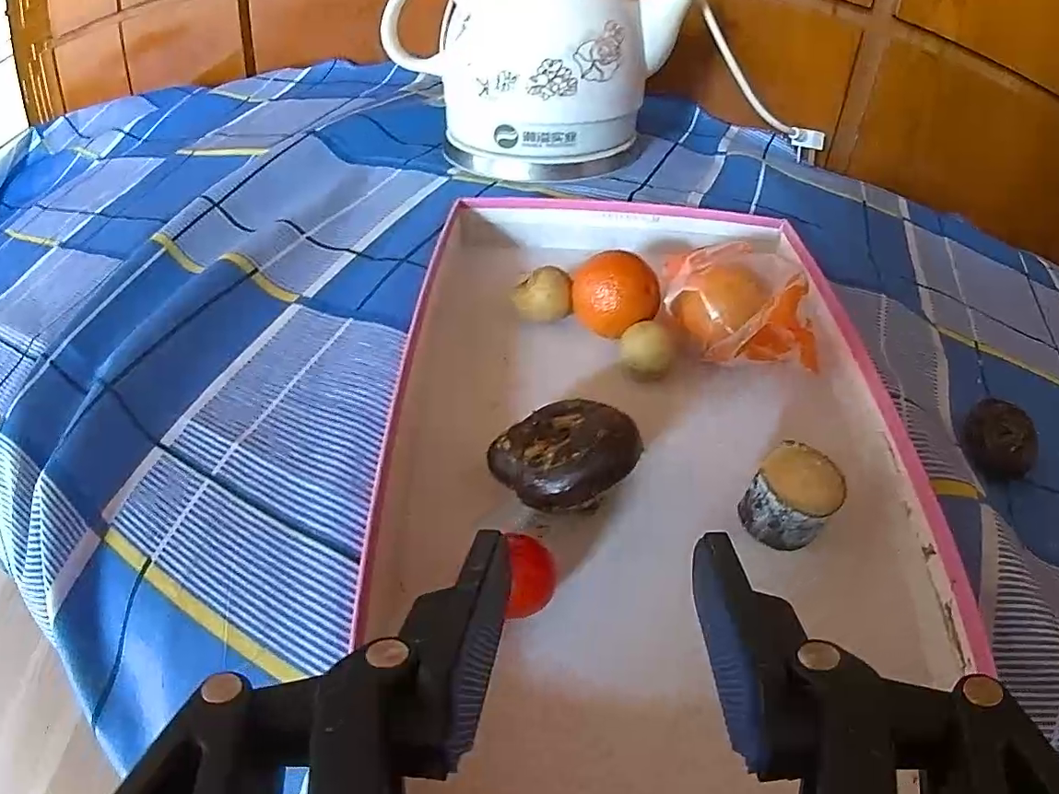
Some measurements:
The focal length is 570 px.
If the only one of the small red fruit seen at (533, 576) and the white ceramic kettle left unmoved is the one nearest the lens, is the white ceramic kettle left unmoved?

no

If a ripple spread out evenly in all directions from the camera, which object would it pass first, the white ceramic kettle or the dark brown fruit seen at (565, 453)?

the dark brown fruit

